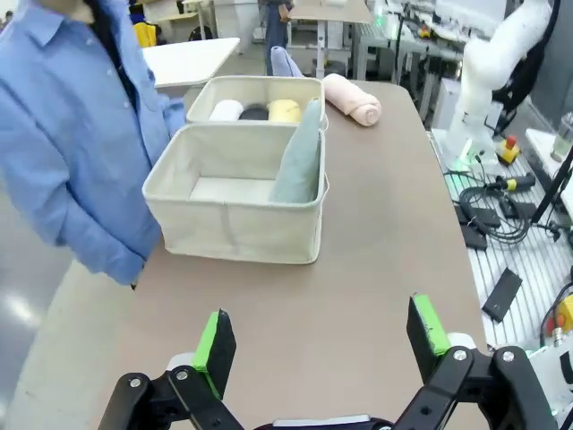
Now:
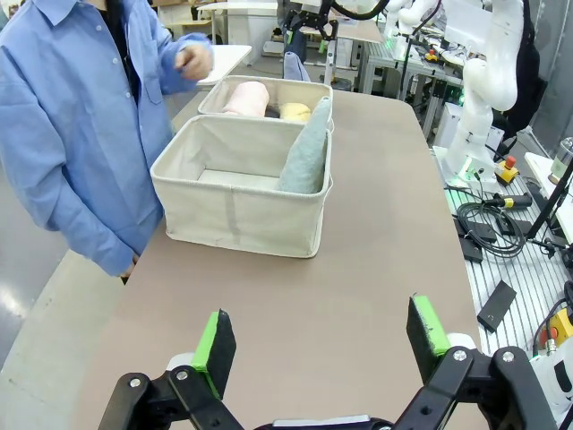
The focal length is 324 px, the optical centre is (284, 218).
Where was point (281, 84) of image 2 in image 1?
[270, 82]
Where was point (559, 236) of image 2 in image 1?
[564, 213]
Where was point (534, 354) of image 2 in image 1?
[541, 343]
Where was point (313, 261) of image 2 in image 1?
[314, 266]
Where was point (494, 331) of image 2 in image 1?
[501, 321]
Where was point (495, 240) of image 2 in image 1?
[499, 225]
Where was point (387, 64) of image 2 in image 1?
[379, 43]
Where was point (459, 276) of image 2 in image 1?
[462, 270]
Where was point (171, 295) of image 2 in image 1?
[175, 311]
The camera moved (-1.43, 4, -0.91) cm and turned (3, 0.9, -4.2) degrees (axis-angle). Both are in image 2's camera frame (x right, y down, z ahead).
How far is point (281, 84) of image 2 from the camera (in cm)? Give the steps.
Same point in image 1: (270, 82)
Lens distortion: too large to triangulate
Depth by eye ≈ 77.7 cm
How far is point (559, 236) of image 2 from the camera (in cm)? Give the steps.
Same point in image 1: (564, 213)
Lens distortion: too large to triangulate
Depth by eye ≈ 80.9 cm
